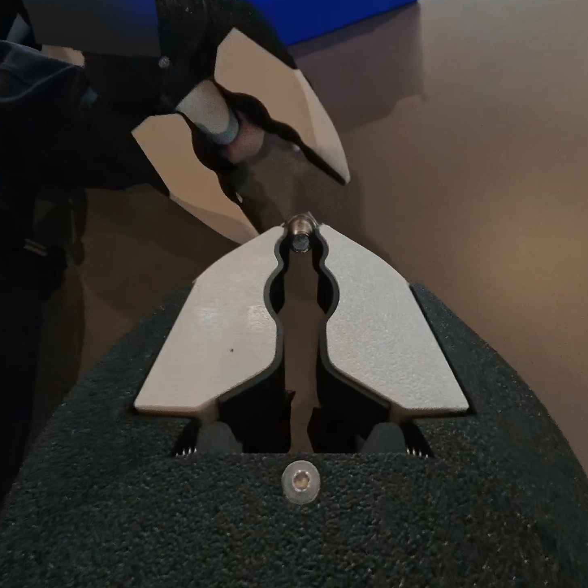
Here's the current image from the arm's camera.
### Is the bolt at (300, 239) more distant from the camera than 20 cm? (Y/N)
N.

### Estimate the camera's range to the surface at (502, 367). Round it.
7 cm.

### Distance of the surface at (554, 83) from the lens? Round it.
25 cm.

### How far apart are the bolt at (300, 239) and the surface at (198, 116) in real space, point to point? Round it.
10 cm.

